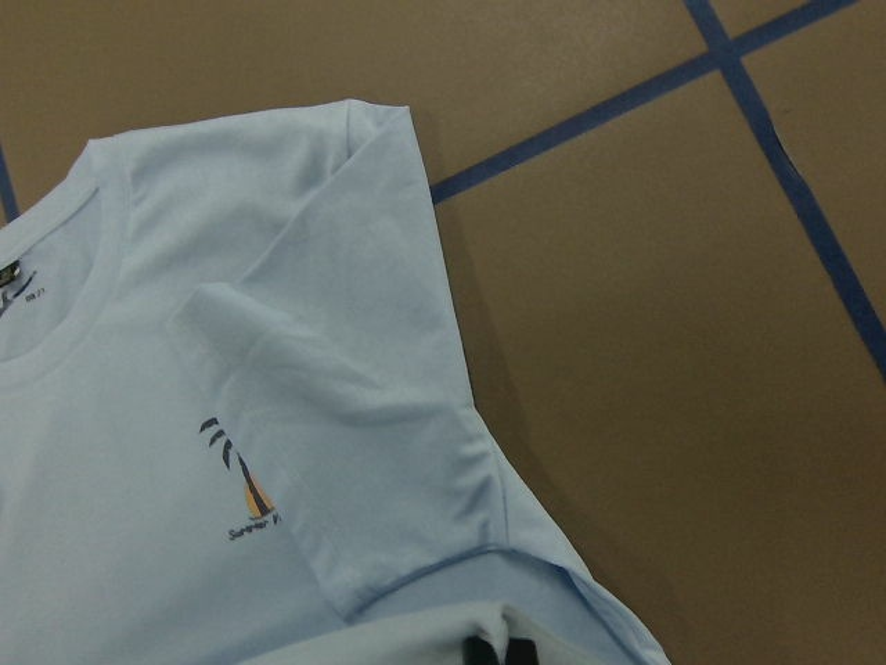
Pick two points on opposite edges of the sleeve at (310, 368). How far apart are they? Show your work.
Physical size ≈ 13.7 cm
Opposite edges: (207, 395), (457, 331)
Apparent size = √((457 - 207)² + (395 - 331)²) = 258 px
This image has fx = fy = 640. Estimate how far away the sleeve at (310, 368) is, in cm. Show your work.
Distance = focal length · physical size / apparent size = 640 · 13.7 / 258 = 34.0 cm
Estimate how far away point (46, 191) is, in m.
0.381
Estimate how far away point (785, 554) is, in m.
0.267
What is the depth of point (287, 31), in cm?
35.5
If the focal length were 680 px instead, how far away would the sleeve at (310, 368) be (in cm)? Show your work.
Distance = focal length · physical size / apparent size = 680 · 13.7 / 258 = 36.1 cm
